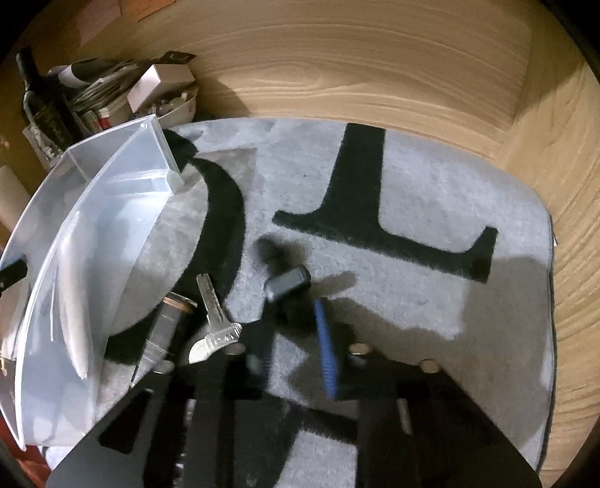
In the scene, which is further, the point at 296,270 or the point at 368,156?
the point at 368,156

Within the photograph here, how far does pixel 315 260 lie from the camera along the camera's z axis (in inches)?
5.65

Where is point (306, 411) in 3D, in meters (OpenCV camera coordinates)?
(0.006, 0.082, 0.096)

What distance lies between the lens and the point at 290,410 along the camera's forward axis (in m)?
0.097

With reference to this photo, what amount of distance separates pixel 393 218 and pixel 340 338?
10.4 cm

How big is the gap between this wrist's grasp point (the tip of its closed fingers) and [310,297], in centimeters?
1.2

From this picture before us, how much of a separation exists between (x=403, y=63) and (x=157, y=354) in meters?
0.341

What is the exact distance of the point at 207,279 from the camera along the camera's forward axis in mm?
140

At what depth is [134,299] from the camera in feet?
0.445

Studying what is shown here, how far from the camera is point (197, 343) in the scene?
11.8 centimetres

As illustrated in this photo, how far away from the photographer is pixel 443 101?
0.191 m

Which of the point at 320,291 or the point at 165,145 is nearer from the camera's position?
the point at 320,291

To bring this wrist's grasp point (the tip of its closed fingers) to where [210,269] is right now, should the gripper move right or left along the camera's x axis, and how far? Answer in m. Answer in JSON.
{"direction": "left", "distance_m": 0.056}

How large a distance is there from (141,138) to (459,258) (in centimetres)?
24.8

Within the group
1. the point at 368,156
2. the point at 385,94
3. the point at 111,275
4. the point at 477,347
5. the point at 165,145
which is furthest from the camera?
the point at 385,94

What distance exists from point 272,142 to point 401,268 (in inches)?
6.56

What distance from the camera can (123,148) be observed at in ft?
0.384

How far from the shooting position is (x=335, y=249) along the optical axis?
146mm

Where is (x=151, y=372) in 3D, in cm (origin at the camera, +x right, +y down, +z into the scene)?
(-5.0, 4.3, 6.1)

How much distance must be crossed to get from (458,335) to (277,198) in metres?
0.159

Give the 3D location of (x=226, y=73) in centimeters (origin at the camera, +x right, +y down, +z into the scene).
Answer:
(-9.3, -23.9, 24.0)

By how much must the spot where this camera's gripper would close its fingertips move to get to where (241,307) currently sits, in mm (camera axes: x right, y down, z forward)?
(-32, -2, 1)

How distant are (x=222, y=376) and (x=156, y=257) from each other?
127 mm

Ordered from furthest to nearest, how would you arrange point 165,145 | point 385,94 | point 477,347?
point 385,94 > point 165,145 > point 477,347

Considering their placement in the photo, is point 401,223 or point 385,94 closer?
point 401,223

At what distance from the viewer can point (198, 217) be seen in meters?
0.170

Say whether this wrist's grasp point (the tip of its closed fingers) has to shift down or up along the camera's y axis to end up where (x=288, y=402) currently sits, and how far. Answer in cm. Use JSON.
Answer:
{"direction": "down", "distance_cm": 4.2}
